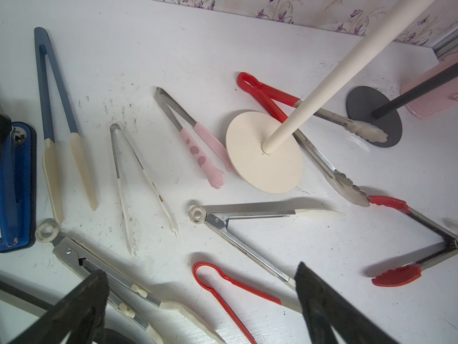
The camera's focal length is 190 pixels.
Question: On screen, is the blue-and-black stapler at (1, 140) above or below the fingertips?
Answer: Above.

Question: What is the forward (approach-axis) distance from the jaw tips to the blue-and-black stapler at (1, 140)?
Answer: 5.6 in.

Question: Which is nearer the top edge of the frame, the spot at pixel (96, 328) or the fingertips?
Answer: The fingertips.

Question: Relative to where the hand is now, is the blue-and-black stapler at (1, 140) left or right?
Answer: Left.

